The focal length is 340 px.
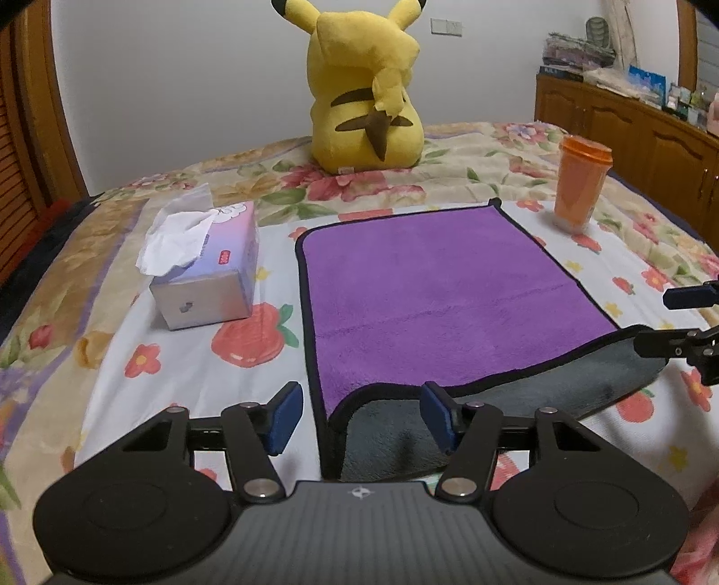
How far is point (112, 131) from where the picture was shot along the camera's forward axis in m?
1.114

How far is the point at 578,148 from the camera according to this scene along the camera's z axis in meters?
0.328

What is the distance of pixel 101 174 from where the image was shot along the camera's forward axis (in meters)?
1.234

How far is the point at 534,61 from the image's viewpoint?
129.8 centimetres

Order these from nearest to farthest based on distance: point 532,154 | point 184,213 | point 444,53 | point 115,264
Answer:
point 184,213 → point 115,264 → point 532,154 → point 444,53

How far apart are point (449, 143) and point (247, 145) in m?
1.070

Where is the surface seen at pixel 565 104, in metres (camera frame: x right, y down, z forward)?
(1.057, -1.078, 1.258)

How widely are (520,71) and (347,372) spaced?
196.5 cm

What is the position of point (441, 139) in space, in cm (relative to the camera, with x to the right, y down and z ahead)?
(20.7, -45.2, 78.4)

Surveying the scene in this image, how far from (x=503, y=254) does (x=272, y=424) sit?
0.335m

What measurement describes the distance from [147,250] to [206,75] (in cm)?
141.5

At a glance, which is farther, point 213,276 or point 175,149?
point 175,149

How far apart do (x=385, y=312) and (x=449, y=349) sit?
2.59 inches

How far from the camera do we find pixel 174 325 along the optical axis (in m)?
0.284

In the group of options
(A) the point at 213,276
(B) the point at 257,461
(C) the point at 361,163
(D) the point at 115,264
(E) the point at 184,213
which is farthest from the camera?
(C) the point at 361,163

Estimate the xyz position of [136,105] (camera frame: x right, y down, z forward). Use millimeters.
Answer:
(-1072, -971, 1083)

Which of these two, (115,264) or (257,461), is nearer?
(257,461)

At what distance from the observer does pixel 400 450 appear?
6.94 inches

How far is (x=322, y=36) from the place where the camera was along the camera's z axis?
444mm

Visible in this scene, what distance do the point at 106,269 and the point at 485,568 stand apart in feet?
1.813

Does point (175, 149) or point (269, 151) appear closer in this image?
point (269, 151)

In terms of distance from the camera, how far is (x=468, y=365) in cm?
24.3

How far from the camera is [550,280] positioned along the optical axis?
317 millimetres
